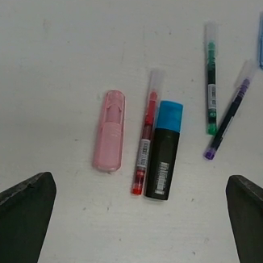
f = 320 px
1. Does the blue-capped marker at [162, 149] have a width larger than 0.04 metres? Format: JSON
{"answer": false}
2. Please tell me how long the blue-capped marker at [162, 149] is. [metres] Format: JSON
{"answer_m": 0.104}
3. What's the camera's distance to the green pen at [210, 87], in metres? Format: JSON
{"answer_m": 0.366}
